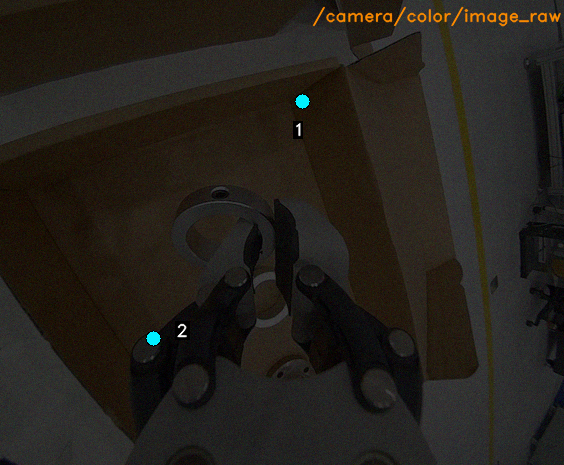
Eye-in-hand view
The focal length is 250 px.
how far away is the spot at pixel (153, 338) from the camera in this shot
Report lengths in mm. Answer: 75mm.
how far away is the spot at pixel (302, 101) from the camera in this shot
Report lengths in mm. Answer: 200mm.
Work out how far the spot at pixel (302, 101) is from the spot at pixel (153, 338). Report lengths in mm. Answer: 196mm.
